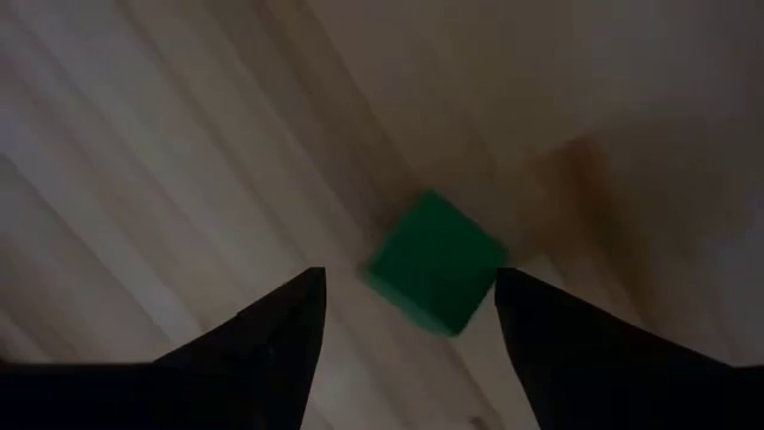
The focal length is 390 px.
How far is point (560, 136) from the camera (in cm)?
9.6
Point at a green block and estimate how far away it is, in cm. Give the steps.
Position in the image: (438, 258)
Edge pixels: (393, 232), (481, 301)
Size in pixels = √((481 − 393)² + (301 − 232)²) = 112 px
True size ≈ 3.0 cm
Distance from the camera = focal length × true size ÷ size in pixels = 390 × 3.0 ÷ 112 = 10.4 cm
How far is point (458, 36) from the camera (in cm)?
9.4
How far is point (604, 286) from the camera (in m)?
0.11
